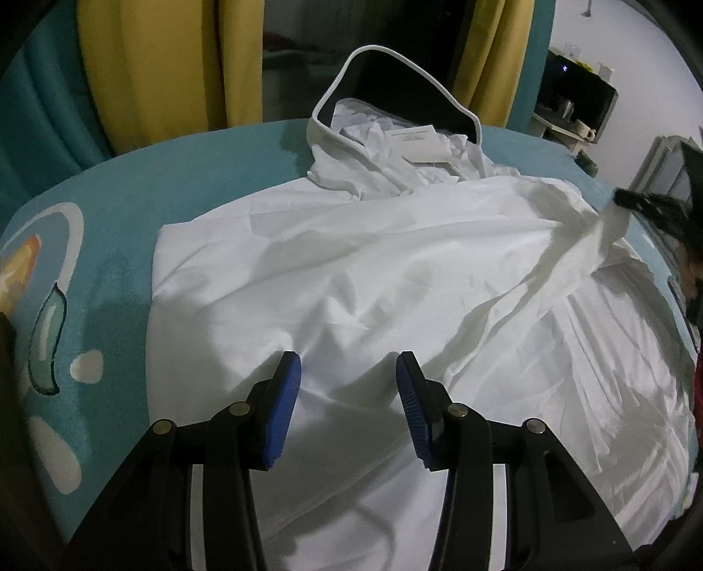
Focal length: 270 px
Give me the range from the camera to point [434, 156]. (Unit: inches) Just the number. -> 9.3
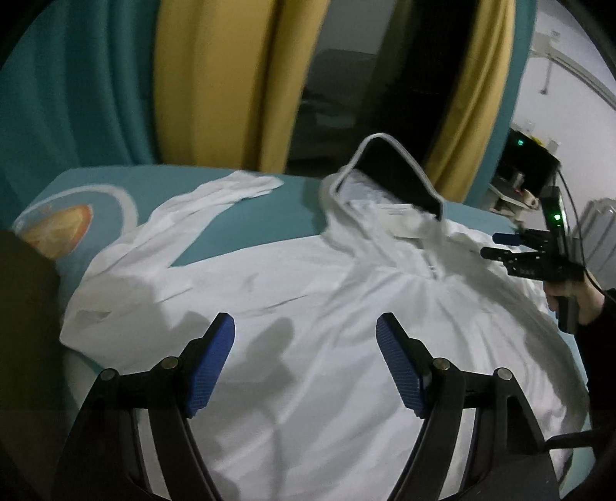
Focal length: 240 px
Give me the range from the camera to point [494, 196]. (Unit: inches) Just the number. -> 35.1
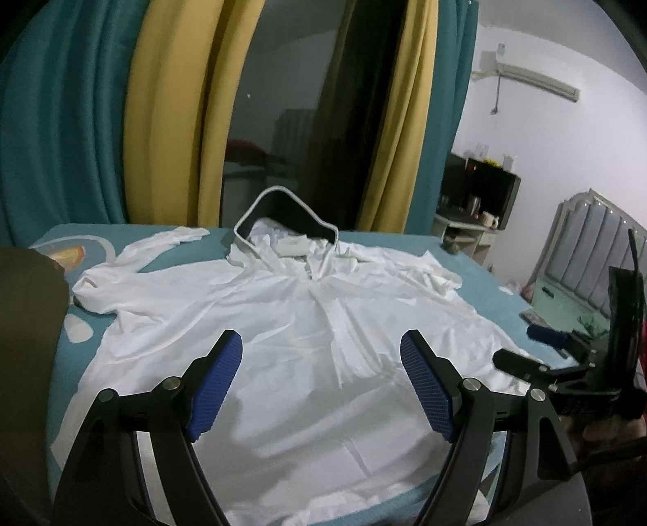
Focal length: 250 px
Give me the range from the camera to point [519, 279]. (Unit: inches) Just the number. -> 63.3
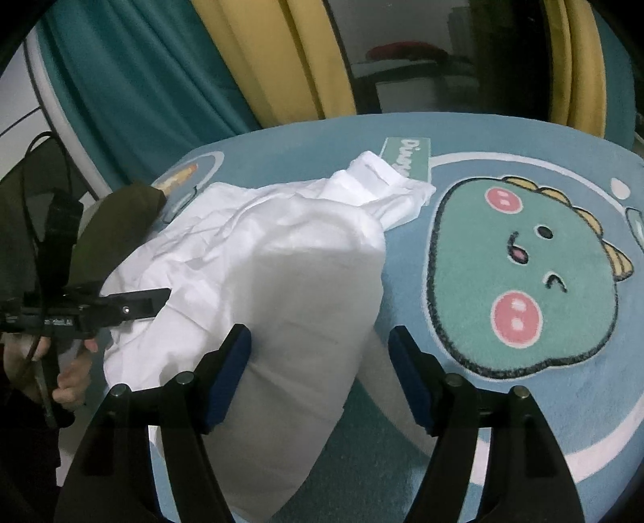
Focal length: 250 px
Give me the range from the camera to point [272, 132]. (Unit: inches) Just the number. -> 17.5
